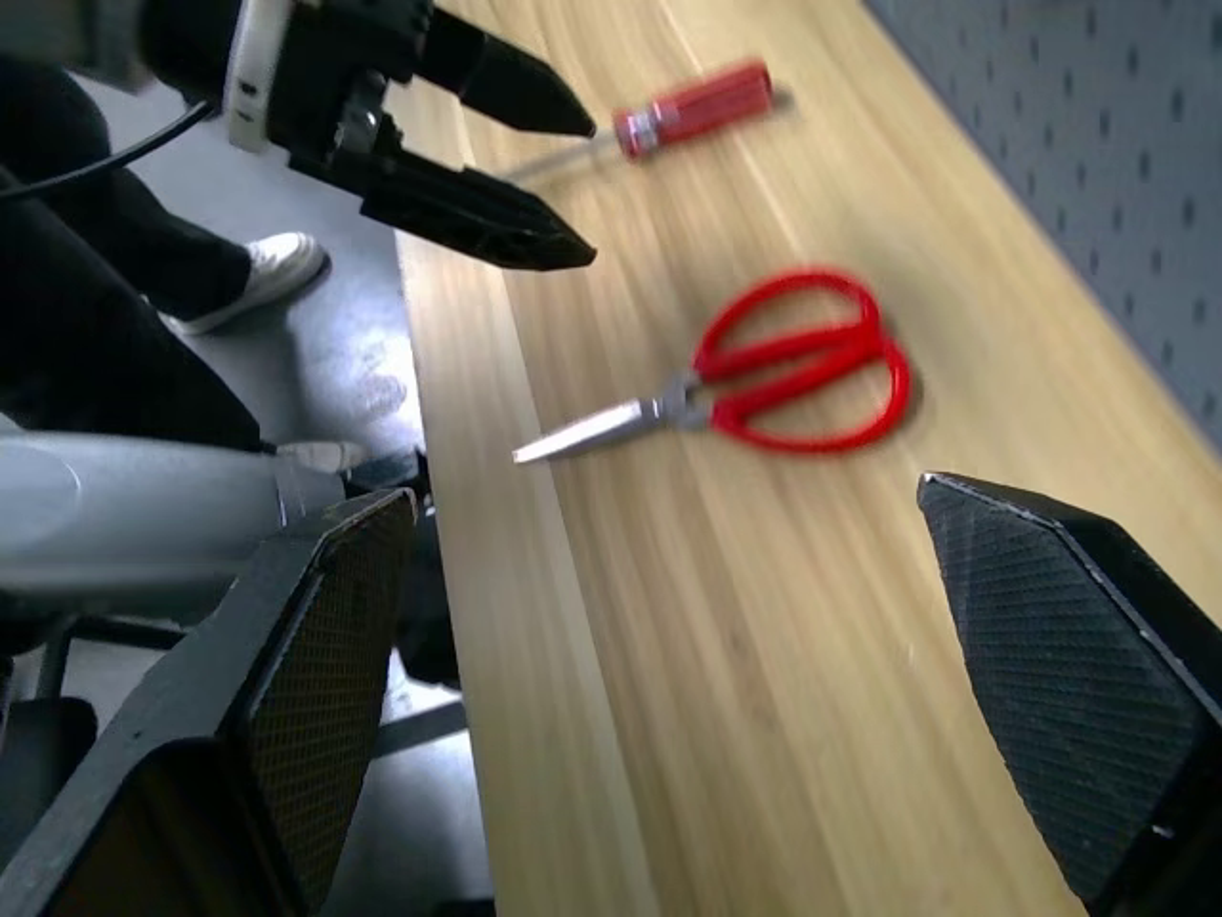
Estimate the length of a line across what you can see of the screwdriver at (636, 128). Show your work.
True span ≈ 2.7 cm
Opposite edges: (629, 109), (647, 157)
Span in the image = √((647 − 629)² + (157 − 109)²) = 51 px
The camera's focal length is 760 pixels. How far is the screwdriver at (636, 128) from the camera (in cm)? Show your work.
Distance from the camera = focal length × true span ÷ span in the image = 760 × 2.7 ÷ 51 = 40.2 cm
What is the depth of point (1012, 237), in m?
0.33
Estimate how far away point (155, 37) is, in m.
0.22
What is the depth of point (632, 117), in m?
0.40
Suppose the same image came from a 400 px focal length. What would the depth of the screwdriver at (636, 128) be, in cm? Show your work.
Distance from the camera = focal length × true span ÷ span in the image = 400 × 2.7 ÷ 51 = 21.2 cm
